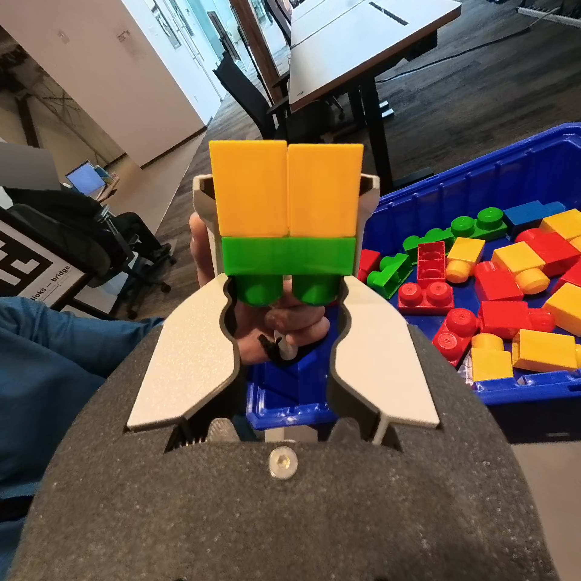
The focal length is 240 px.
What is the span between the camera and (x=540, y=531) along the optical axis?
4.4 centimetres

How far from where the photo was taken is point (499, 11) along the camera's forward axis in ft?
7.689

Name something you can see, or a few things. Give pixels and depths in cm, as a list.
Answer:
- blue bin [408,195]: 33.4 cm
- green two-stud block [289,254]: 11.7 cm

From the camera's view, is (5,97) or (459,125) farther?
(5,97)

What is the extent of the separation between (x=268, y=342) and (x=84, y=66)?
6.782 meters

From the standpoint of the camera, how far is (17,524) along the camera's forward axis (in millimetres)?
251

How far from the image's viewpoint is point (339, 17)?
5.884ft

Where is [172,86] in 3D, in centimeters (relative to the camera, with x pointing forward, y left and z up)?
(454.2, 219.1, 379.2)

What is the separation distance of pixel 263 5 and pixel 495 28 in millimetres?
4908

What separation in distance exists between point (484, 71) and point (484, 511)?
2989 millimetres

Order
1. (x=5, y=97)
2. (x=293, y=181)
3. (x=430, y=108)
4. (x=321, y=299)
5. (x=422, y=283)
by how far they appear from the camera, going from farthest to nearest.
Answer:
(x=5, y=97) > (x=430, y=108) > (x=422, y=283) > (x=321, y=299) > (x=293, y=181)

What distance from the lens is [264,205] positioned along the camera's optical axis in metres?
0.108

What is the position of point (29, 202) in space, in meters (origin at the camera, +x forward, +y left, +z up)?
(1.552, 1.662, 0.562)

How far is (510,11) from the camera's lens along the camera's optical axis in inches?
88.60

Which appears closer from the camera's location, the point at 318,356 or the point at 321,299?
the point at 321,299

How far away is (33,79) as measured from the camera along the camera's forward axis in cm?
458.7

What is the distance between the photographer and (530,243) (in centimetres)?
28.8

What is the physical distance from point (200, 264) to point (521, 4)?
3.825 metres
